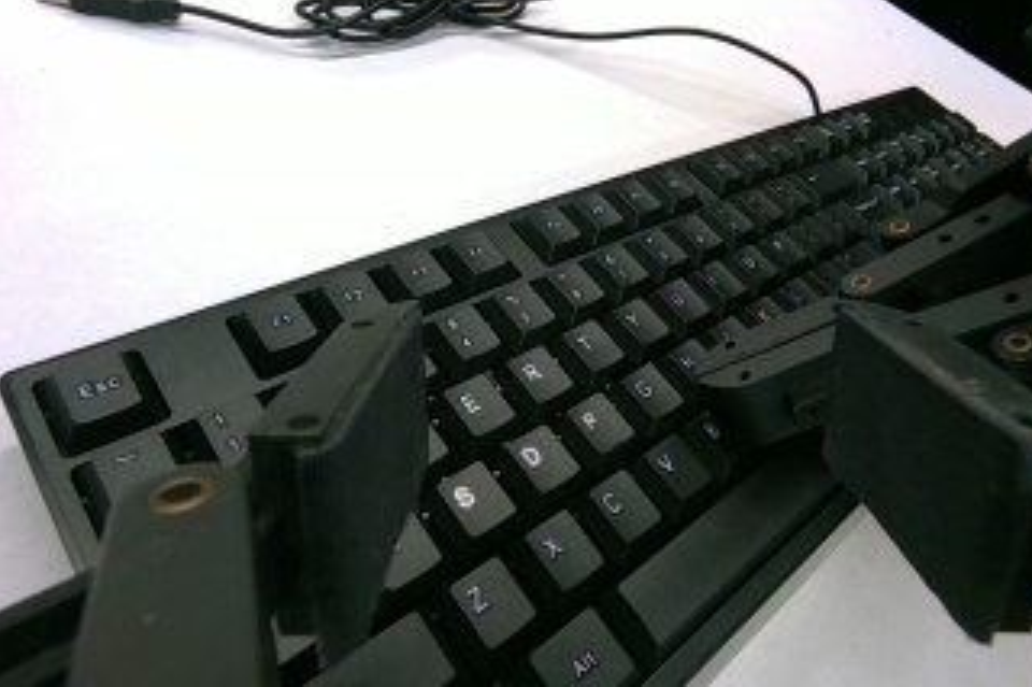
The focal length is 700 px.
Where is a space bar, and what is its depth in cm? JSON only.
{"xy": [694, 572], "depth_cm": 15.5}
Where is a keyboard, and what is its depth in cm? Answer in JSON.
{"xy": [611, 530], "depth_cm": 15.5}
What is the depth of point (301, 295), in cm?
17.2
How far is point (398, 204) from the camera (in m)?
0.235
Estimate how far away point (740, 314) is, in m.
0.215
